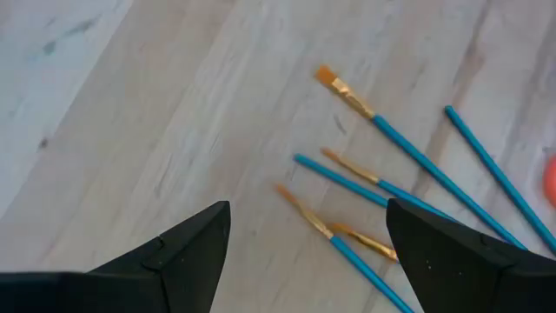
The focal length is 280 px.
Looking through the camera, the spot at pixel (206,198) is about 0.149 metres away.
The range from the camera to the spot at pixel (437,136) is 0.171 metres.
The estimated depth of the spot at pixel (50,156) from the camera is 0.139 metres.
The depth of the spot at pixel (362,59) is 0.168 metres.
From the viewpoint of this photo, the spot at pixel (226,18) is 0.158 metres away.
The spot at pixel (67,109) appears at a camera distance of 0.142 metres.
